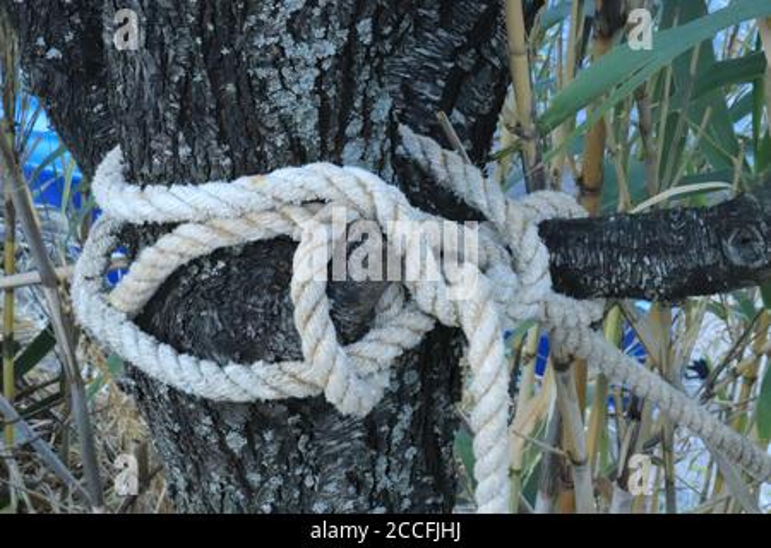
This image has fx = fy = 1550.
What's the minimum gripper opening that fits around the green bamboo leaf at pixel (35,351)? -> 1.8 cm
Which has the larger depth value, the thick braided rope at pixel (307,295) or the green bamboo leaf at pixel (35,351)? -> the green bamboo leaf
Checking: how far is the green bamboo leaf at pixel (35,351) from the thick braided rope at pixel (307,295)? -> 69.4 cm
